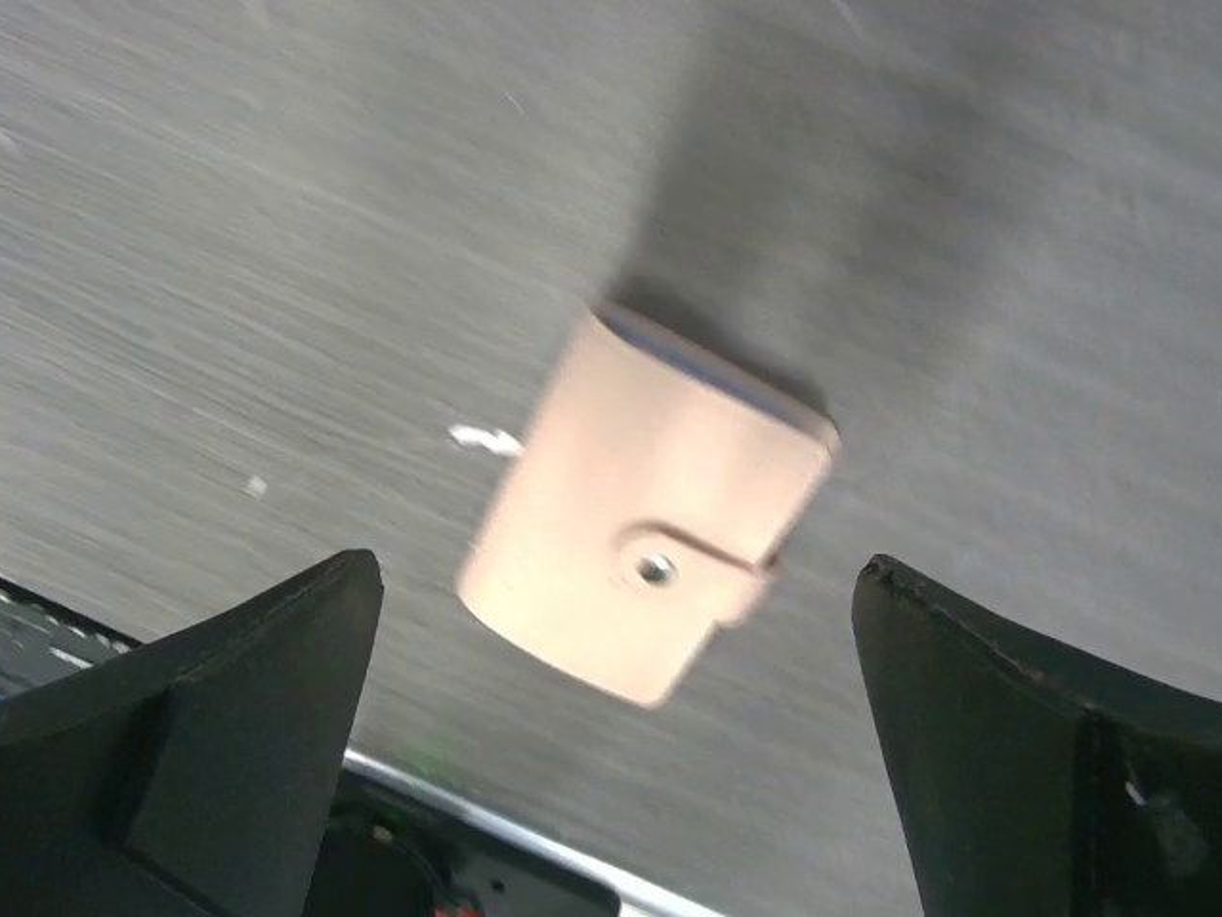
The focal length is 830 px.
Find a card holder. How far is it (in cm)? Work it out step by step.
Position in the image: (661, 482)
Endpoints: (523, 452), (771, 581)
Size in pixels = sqrt((771 - 523)^2 + (581 - 452)^2) = 280 px
Real size ≈ 7.7 cm
Depth = focal length * real size / size in pixels = 830 * 7.7 / 280 = 22.8 cm
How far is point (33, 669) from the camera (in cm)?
34.3
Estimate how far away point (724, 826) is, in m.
0.302
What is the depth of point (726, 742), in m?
0.284
